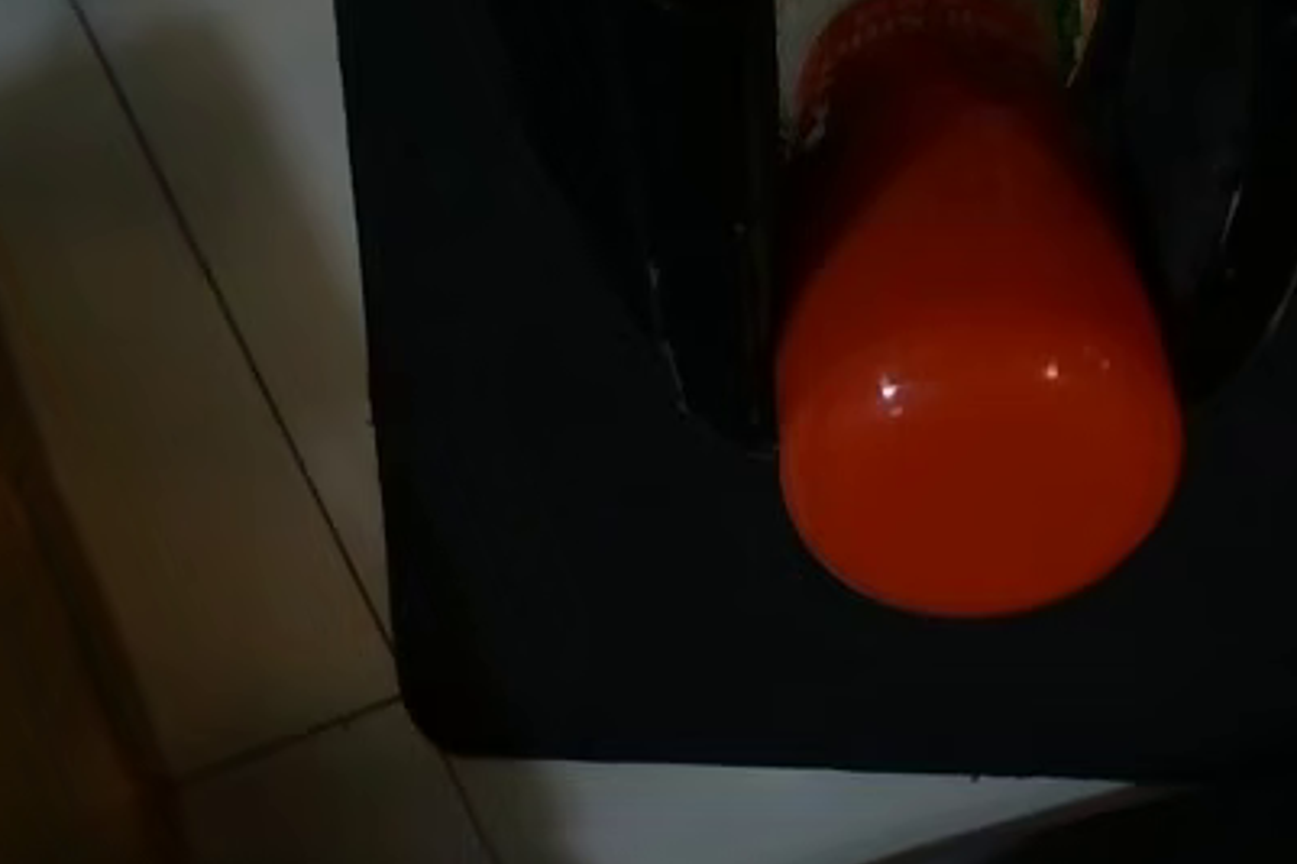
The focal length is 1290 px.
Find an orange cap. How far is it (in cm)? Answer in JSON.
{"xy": [971, 376], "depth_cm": 7.1}
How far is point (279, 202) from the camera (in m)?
0.71
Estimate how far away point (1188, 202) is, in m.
0.08
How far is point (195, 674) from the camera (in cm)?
80.6
